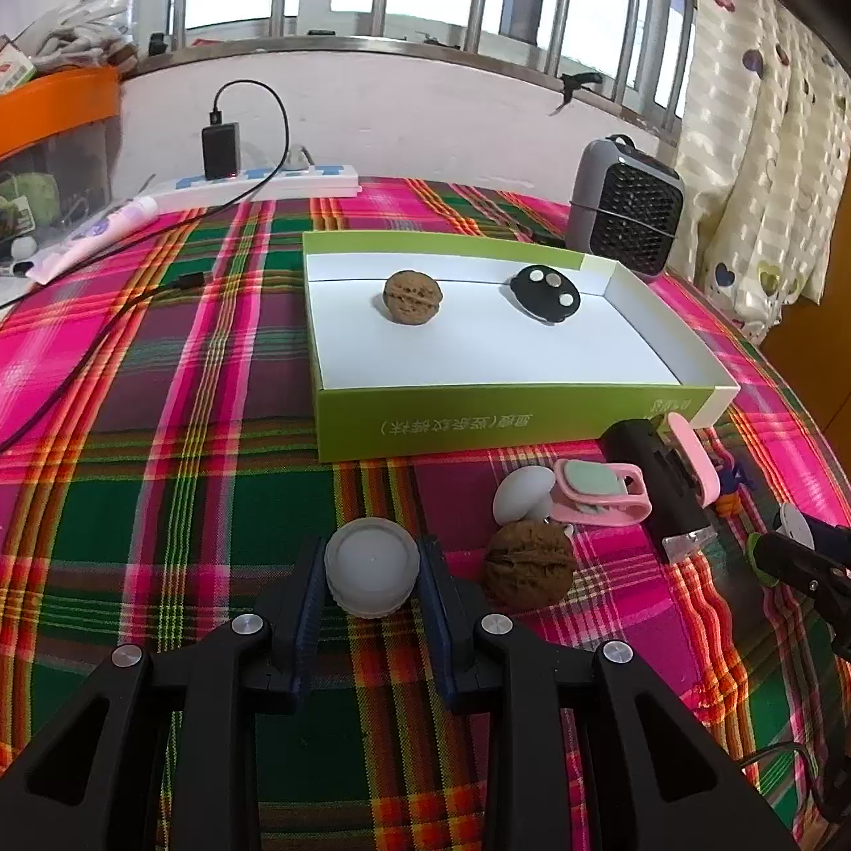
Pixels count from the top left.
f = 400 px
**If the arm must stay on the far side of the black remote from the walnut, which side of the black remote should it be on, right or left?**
Right

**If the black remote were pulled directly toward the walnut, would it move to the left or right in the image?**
Left

